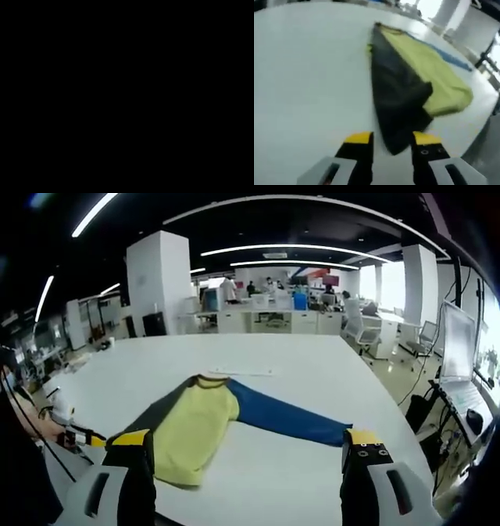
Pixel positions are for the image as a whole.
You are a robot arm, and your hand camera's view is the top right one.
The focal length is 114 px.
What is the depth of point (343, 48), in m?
0.245
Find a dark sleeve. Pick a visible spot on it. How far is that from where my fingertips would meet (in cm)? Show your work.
Where the fingertips would meet: at (388, 128), depth ≈ 12.4 cm
Dark sleeve: at (394, 93), depth ≈ 18.0 cm
Ahead = object depth - fingertip depth = 18.0 - 12.4 = 5.6 cm
Right of the fingertips ≈ 0.9 cm
Down from the fingertips ≈ -3.7 cm
Distance = √(ahead² + right² + down²) = √(5.6² + 0.9² + (-3.7)²) = 6.8 cm
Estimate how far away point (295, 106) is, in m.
0.111
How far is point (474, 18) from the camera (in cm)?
332.1
